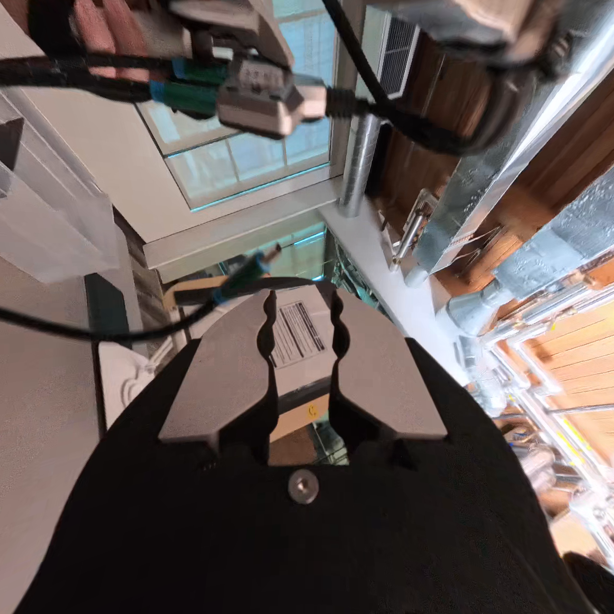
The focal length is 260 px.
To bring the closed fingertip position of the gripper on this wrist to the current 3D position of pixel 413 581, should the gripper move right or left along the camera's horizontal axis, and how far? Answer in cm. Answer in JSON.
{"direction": "right", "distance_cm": 1.7}

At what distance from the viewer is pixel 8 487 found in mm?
244

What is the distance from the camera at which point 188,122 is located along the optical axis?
257.5 centimetres

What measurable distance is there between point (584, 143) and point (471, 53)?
2.64 metres

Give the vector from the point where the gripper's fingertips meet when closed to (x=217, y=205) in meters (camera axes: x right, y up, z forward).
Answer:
(-1.175, 1.330, 3.258)

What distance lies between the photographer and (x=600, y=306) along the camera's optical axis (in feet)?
5.81

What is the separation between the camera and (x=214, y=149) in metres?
2.89

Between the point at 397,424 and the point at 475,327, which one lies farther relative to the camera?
the point at 475,327

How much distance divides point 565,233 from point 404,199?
2.32 metres

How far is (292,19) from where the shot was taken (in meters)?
2.30

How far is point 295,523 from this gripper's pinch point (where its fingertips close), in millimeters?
109

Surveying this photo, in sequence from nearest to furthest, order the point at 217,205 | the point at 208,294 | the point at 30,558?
the point at 30,558 → the point at 208,294 → the point at 217,205

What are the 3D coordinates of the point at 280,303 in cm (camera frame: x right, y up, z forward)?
(-5.7, 0.7, 55.8)

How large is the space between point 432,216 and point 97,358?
253.8 centimetres

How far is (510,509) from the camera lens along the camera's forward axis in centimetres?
5.0

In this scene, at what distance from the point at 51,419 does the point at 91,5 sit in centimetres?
39.9

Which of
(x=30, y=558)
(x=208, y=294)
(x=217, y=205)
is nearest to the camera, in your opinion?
(x=30, y=558)

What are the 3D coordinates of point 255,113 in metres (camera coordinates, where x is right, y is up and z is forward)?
(-0.028, 0.103, 0.138)

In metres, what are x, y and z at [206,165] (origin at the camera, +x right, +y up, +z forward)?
(-1.163, 1.645, 2.987)

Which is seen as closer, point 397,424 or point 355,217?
point 397,424

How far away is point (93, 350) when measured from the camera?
0.44m

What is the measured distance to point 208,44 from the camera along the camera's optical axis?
0.18 meters

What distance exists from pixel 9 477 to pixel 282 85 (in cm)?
41.1

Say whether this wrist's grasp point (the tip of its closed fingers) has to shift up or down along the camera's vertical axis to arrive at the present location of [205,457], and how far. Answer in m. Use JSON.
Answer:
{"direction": "down", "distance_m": 0.043}

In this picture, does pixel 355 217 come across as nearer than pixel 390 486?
No

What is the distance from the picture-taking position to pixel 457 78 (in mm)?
2311

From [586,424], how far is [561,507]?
841mm
